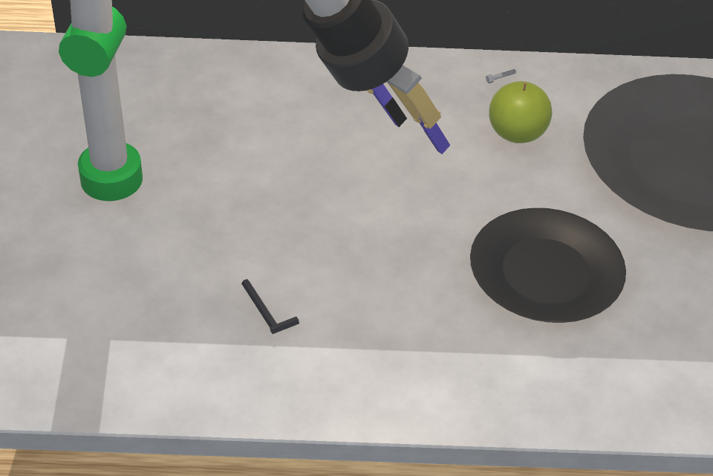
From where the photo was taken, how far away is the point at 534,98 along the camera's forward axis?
1.502 metres

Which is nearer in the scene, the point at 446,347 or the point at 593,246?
the point at 446,347

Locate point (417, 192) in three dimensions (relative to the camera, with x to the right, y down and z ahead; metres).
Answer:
(0.068, -0.051, 1.483)

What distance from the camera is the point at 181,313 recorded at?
4.425 ft

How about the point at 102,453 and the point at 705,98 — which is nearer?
the point at 705,98

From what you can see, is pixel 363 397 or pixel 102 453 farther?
pixel 102 453

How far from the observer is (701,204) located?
1.480m

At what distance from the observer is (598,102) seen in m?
1.568

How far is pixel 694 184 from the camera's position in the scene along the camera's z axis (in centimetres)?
150.2

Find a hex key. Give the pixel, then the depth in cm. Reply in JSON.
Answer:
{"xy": [266, 312], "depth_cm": 134.3}

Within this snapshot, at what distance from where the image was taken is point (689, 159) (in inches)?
60.26

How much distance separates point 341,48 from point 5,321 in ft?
1.463

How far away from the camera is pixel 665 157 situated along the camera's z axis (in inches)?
60.30

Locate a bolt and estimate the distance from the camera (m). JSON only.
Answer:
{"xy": [500, 75], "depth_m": 1.619}

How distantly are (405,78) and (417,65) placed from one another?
0.434 m

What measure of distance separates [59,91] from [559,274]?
0.629 m

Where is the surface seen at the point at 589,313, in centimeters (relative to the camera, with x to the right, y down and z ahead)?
(23.6, 7.6, 134.9)

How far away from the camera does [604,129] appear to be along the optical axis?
154.6 cm

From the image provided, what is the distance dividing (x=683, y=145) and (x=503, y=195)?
0.234 metres
